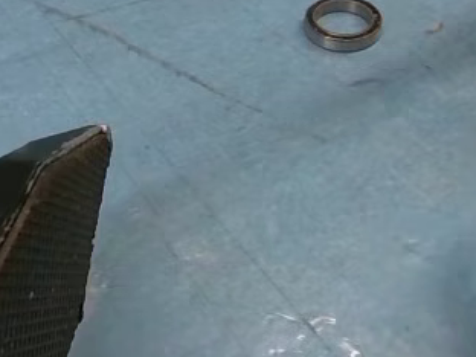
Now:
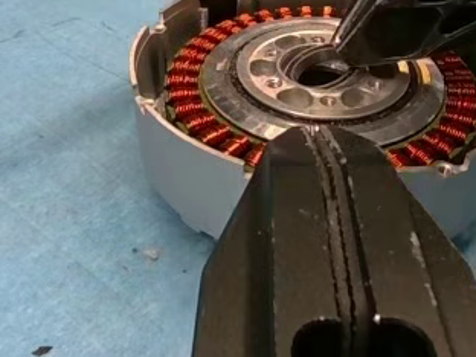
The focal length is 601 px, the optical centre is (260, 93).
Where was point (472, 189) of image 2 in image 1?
out of view
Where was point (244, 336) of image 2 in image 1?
on the gripper
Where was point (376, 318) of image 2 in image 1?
on the gripper
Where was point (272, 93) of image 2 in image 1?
out of view
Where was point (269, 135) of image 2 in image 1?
out of view
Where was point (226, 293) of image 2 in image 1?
on the gripper
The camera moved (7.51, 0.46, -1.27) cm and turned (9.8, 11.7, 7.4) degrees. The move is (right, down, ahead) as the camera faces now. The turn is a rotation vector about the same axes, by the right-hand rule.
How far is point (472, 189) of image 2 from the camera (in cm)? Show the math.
Same point in image 1: out of view, so can't triangulate
Depth ≈ 12.4 cm
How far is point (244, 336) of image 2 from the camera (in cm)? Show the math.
Same point in image 1: it moves with the camera, so can't triangulate
Depth ≈ 6.1 cm
